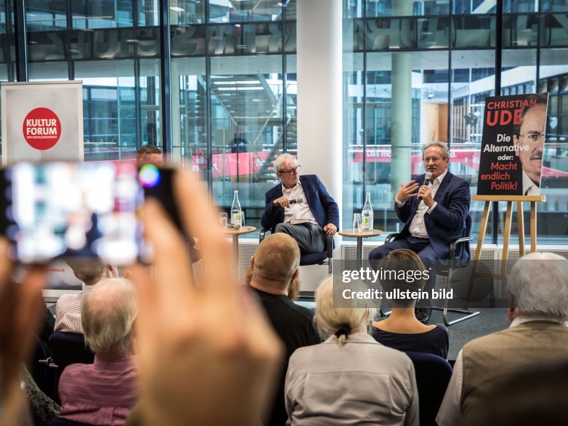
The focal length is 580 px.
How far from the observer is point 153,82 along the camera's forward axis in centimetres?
1048

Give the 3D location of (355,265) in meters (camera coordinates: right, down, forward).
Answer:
(0.68, 0.50, 5.53)

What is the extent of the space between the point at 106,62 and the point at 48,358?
892 cm

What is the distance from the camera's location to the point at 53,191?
1.25 ft

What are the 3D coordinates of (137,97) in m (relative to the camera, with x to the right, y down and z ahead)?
(-2.69, -2.12, 10.53)

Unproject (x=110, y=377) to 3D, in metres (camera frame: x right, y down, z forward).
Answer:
(-0.49, 0.47, 1.62)

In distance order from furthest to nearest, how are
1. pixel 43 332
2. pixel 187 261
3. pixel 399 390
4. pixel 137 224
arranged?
1. pixel 43 332
2. pixel 399 390
3. pixel 137 224
4. pixel 187 261

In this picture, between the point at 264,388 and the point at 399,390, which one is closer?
the point at 264,388

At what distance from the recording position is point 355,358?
1.83m

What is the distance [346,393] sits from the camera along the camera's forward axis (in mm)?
1764

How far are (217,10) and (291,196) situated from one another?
555 centimetres

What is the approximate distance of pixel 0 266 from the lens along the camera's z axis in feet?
0.97

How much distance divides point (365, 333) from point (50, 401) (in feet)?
3.76

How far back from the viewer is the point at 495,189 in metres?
4.93

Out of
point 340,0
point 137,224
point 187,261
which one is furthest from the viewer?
point 340,0

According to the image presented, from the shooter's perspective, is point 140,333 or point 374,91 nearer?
point 140,333

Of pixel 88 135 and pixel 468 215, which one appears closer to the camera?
pixel 468 215

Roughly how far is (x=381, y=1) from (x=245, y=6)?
7.32 ft

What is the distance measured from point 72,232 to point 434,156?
4.63m

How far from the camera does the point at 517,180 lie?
486cm

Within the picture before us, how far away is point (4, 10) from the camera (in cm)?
951

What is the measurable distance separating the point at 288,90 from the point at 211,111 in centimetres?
156

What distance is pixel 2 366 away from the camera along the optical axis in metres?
0.30
